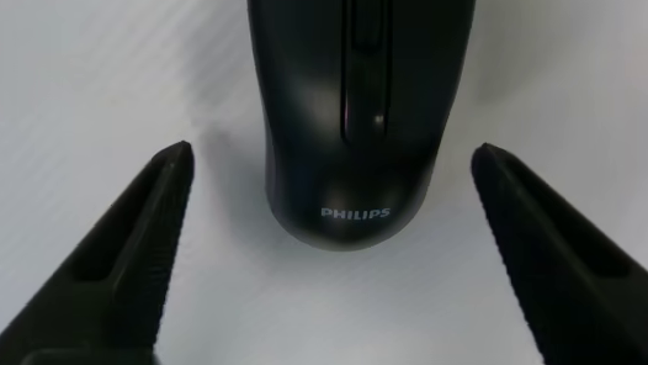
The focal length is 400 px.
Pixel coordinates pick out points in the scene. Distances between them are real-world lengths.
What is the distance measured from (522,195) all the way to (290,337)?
0.138 m

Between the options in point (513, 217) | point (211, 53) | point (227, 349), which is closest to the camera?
point (513, 217)

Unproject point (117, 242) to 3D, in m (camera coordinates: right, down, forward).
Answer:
(-0.044, 0.013, 0.083)

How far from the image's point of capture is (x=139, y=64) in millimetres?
126

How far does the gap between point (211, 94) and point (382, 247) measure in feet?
0.308

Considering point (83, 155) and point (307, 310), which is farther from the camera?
point (307, 310)

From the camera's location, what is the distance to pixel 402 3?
0.325 ft

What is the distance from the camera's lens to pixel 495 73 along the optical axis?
0.137 meters

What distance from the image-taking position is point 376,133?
0.354 ft

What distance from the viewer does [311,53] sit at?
0.329 feet

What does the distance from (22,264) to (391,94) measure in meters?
0.169

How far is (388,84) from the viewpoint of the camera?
0.342 ft

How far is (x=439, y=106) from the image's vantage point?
111mm

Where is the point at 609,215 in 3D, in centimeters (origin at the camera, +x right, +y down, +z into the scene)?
(11.8, 1.3, 17.2)

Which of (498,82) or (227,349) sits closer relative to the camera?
(498,82)

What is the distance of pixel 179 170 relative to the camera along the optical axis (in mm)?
107

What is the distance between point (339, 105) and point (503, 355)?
18.0cm

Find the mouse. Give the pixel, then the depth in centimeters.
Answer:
(354, 96), 10.4 centimeters
